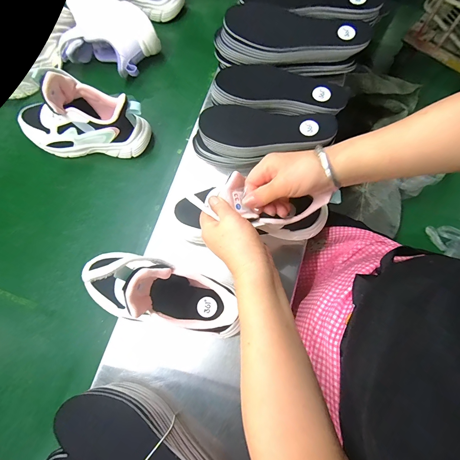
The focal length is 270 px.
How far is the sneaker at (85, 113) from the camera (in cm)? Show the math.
Edge pixels: (24, 106), (144, 151)
True size parallel to the image plane ~ 21.2 cm
Size in the image = sqrt((144 - 24)**2 + (151 - 106)**2) = 128 px
Depth = focal length * true size / size in the image = 270 * 21.2 / 128 = 44.7 cm
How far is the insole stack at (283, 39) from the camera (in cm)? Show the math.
Edge pixels: (216, 32), (366, 46)
True size parallel to the image plane ~ 26.0 cm
Size in the image = sqrt((366 - 216)**2 + (46 - 32)**2) = 151 px
Depth = focal length * true size / size in the image = 270 * 26.0 / 151 = 46.5 cm
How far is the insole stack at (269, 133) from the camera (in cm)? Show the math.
Edge pixels: (198, 125), (334, 139)
True size parallel to the image plane ~ 21.9 cm
Size in the image = sqrt((334 - 198)**2 + (139 - 125)**2) = 137 px
Depth = focal length * true size / size in the image = 270 * 21.9 / 137 = 43.2 cm
